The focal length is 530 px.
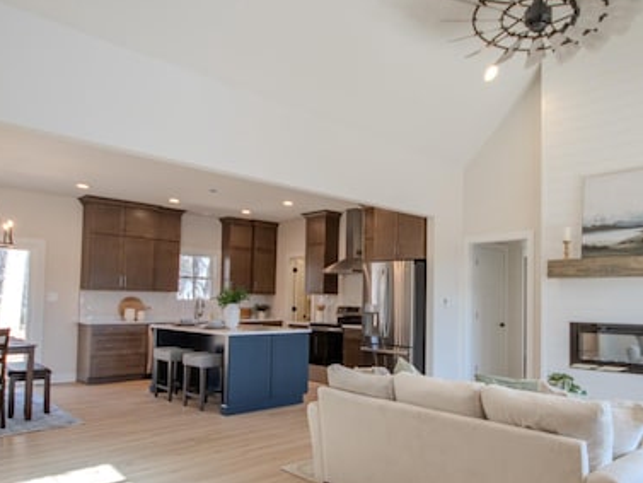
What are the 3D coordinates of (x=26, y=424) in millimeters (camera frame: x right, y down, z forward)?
(-2826, 1796, 5578)

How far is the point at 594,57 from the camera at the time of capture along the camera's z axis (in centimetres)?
550

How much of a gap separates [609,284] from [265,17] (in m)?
4.18

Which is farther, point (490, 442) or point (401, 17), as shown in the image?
point (401, 17)

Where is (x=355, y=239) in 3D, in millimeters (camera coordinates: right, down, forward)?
(581, -19, 8392)

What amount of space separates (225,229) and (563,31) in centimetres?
748

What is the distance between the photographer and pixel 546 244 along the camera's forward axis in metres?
5.77

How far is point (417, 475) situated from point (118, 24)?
3562 millimetres

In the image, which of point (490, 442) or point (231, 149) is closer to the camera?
point (490, 442)

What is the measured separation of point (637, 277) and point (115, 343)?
7.23 meters

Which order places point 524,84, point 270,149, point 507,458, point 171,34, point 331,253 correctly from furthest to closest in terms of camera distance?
point 331,253
point 524,84
point 270,149
point 171,34
point 507,458

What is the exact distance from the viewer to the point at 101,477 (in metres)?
3.92

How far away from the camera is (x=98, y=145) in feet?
13.3

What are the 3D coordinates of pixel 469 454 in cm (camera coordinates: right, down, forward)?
(73, 105, 248)

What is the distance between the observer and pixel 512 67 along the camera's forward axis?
5831 mm

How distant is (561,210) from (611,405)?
3.83m

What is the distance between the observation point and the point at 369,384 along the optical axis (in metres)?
3.19

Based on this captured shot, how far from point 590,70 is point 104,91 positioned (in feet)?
15.7

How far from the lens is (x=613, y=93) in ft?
17.5

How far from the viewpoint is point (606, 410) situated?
211 centimetres

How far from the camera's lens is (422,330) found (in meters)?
6.60

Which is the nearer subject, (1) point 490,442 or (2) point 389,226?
(1) point 490,442

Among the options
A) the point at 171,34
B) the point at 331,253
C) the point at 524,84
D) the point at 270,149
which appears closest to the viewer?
the point at 171,34
